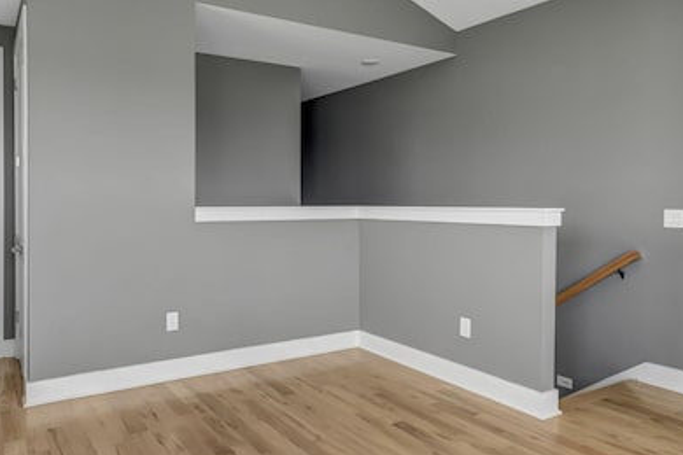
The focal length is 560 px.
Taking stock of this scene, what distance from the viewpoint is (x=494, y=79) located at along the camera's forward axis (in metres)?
4.76

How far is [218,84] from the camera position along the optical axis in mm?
5252

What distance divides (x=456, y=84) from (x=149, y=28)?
9.23 ft

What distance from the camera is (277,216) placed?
400 centimetres

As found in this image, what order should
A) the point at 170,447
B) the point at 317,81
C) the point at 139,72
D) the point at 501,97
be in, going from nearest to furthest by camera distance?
the point at 170,447, the point at 139,72, the point at 501,97, the point at 317,81

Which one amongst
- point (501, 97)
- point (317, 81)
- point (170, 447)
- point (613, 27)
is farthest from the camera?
point (317, 81)

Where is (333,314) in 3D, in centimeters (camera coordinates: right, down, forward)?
(-8, 67, 439)

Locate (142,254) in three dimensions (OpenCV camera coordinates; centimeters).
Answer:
(-126, 17, 343)

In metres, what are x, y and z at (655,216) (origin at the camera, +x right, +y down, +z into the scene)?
(2.00, -0.08, 3.82)

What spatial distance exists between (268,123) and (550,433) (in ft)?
12.3

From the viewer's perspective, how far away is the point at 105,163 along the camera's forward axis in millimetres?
3264

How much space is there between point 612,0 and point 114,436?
13.5 ft

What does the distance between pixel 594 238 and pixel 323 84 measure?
339 centimetres

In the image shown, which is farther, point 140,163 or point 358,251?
point 358,251

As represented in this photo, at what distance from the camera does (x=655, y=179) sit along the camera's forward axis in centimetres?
382

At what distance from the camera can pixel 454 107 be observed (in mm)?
5146

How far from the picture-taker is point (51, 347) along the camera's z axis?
3145 mm

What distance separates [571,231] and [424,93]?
1.98 meters

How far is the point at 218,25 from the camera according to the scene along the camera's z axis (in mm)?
4063

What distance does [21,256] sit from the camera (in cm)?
342

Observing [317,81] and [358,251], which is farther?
[317,81]

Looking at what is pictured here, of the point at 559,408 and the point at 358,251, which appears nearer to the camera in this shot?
the point at 559,408

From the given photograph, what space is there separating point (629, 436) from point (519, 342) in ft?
2.20
